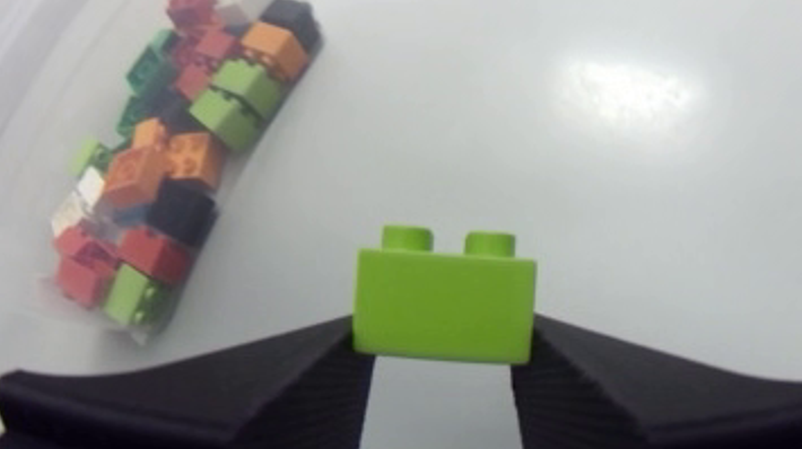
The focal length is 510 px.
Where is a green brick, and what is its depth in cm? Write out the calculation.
Position in the image: (443, 303)
Endpoints: (355, 287), (533, 301)
Span in pixels = sqrt((533 - 355)**2 + (301 - 287)**2) = 179 px
Physical span ~ 3.1 cm
Depth = focal length * physical span / span in pixels = 510 * 3.1 / 179 = 8.8 cm
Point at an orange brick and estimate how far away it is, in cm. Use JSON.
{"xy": [272, 48], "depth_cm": 28.4}
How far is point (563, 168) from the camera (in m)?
0.252
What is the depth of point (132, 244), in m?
0.228
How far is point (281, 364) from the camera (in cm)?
6.5
